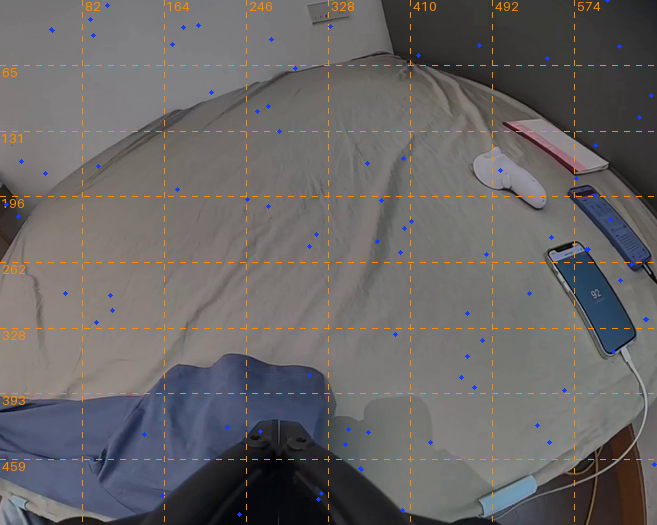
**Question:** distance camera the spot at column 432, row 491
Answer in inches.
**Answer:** The spot at column 432, row 491 lies at roughly 6.6 inches from the camera.

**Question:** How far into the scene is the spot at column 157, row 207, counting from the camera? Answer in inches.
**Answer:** In camera coordinates, the spot at column 157, row 207 has a depth of 20.7 inches.

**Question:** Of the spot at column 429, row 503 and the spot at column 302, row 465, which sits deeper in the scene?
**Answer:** Between the spot at column 429, row 503 and the spot at column 302, row 465, the one lying at greater depth is the spot at column 429, row 503.

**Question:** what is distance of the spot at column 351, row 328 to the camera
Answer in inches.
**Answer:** The spot at column 351, row 328 lies at roughly 10.9 inches from the camera.

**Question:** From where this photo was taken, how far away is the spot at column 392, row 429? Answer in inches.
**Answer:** From the lens, the spot at column 392, row 429 is about 8.1 inches away.

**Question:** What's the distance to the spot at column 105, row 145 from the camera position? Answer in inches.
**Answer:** The distance from the camera to the spot at column 105, row 145 is 44.2 inches.

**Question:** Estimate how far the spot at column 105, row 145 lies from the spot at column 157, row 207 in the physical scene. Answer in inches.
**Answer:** A straight line from the spot at column 157, row 207 to the spot at column 105, row 145 would be 43.6 inches long.

